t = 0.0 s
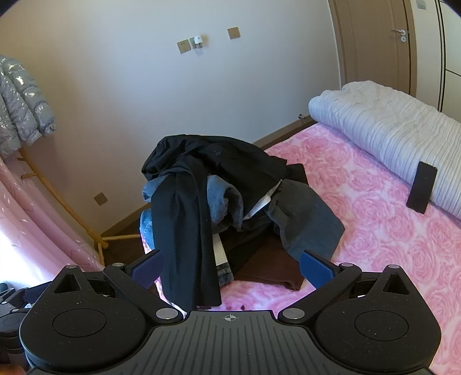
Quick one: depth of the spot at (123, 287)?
6.9 centimetres.
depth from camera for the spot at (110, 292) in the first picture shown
7.7 centimetres.
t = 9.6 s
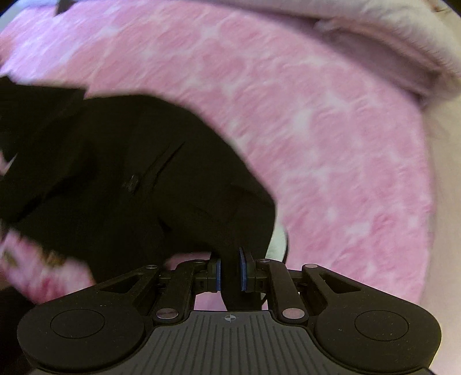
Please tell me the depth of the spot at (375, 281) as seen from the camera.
31.4 centimetres.
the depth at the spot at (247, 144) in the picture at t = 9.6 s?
34.3 centimetres.
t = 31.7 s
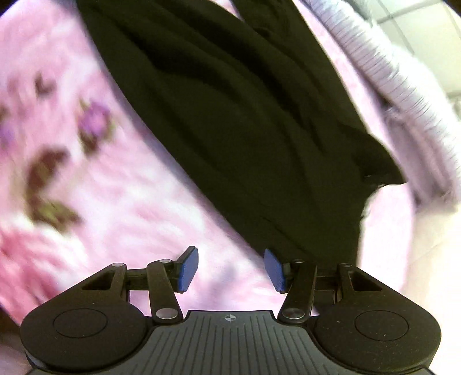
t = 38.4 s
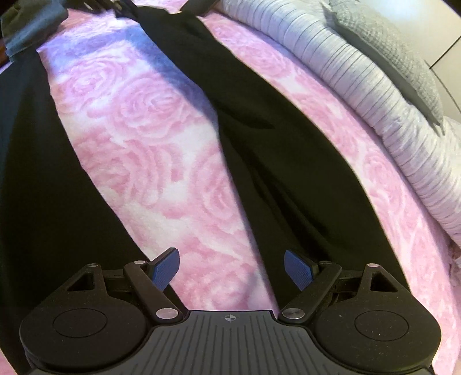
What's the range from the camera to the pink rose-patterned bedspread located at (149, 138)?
20.9 centimetres.
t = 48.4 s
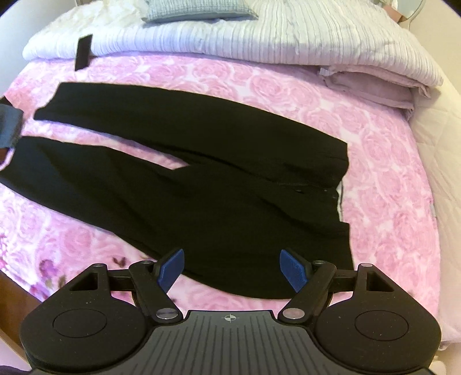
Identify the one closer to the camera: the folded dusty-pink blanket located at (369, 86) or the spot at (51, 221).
The spot at (51, 221).
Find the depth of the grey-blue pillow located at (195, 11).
55.3 centimetres.
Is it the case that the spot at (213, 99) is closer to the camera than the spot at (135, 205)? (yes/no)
No.
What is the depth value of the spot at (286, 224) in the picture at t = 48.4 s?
41.8 centimetres.
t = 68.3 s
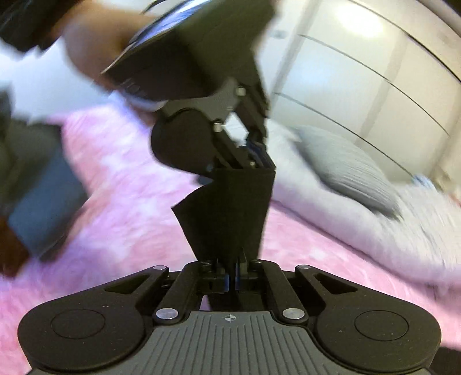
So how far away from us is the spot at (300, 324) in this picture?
5.0 centimetres.
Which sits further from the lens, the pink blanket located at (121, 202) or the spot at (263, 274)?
The pink blanket located at (121, 202).
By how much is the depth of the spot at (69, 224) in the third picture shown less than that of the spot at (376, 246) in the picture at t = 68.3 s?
28.0 centimetres.
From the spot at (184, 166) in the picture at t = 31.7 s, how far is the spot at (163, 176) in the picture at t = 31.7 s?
2.3 centimetres.
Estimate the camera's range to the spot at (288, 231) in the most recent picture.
46.2 centimetres.
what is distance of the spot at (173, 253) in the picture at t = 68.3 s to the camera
31.2 centimetres.
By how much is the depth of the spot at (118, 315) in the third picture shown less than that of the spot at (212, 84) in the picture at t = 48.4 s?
53.5 centimetres.
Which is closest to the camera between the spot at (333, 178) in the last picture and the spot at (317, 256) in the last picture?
The spot at (317, 256) in the last picture.
